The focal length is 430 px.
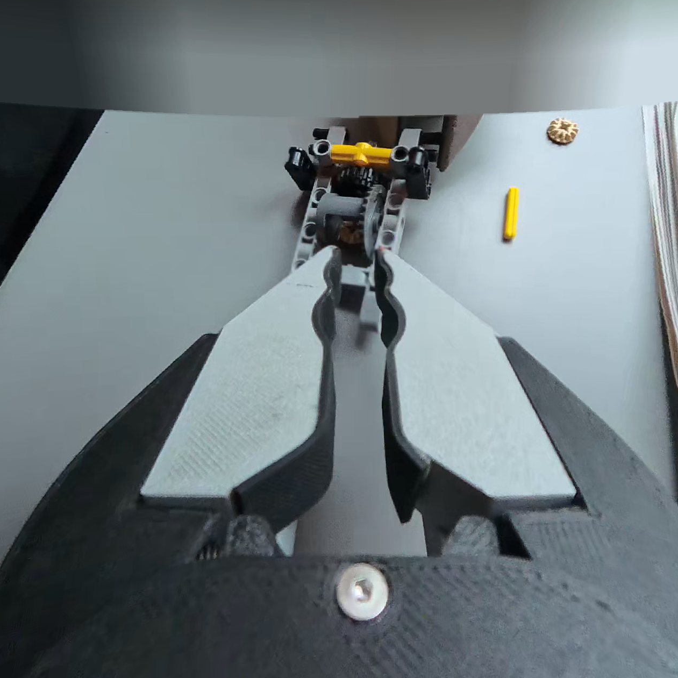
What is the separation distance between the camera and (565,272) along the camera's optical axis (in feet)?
0.55

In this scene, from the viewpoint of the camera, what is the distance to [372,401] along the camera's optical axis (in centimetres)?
16.3

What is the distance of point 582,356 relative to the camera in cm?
16.0

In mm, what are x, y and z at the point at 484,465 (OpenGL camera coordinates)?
(23, -19, -70)

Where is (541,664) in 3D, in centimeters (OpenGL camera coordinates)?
(2.1, -3.3, -4.7)

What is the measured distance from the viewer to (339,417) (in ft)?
0.54

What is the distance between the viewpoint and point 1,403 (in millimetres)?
177

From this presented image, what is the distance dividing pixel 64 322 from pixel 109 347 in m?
0.02

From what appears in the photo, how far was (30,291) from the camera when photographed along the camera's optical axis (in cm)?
18.8

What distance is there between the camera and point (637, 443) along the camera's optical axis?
15.1cm

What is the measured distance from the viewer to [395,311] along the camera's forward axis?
0.339 ft

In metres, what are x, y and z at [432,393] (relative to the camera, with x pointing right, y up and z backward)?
(0.018, -0.010, -0.082)

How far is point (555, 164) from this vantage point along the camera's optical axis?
7.07 inches
